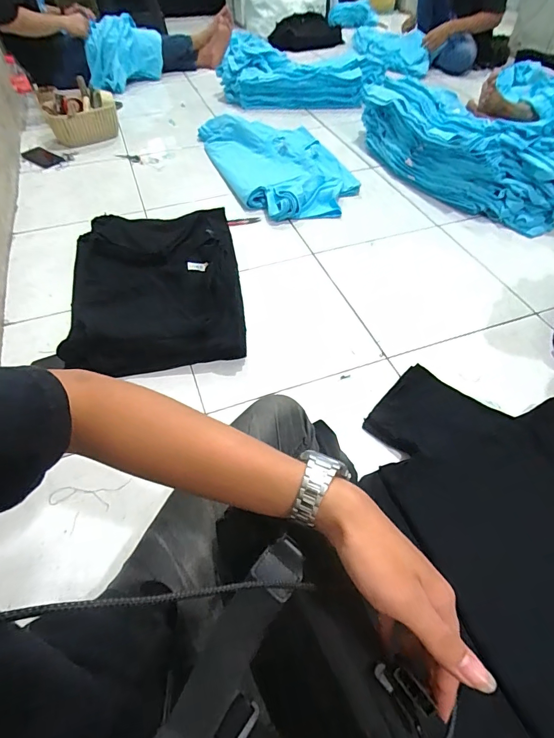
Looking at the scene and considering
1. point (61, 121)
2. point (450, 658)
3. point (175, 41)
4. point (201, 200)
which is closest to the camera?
point (450, 658)

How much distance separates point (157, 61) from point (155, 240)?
1509mm

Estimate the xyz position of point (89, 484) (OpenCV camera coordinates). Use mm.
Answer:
(-318, 196, 671)

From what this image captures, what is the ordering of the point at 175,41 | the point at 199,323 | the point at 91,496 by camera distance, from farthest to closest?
the point at 175,41 → the point at 199,323 → the point at 91,496

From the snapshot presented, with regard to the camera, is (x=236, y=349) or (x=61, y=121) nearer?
(x=236, y=349)

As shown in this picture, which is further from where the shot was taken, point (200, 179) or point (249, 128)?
point (249, 128)

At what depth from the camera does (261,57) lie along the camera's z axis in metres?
1.614

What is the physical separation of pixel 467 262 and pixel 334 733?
99.6 centimetres

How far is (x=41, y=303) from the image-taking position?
3.130 feet

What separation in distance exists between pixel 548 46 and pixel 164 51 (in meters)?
1.885

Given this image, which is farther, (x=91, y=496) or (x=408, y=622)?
(x=91, y=496)

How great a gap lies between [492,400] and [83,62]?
201.4cm

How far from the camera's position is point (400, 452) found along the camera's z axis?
69.4 cm

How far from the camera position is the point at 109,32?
165.8 centimetres

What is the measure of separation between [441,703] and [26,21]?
88.46 inches

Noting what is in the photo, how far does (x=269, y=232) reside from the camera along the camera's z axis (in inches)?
44.76

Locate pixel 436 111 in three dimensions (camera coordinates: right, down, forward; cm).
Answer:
(48.6, -78.5, 120.7)

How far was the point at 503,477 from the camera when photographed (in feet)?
2.089

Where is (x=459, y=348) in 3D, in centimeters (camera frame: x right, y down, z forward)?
(39.0, -4.3, 84.6)

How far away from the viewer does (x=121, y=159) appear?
1.352 metres

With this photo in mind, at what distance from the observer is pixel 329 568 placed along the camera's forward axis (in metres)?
0.362

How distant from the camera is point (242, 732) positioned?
1.213 ft

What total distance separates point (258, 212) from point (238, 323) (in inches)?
19.68
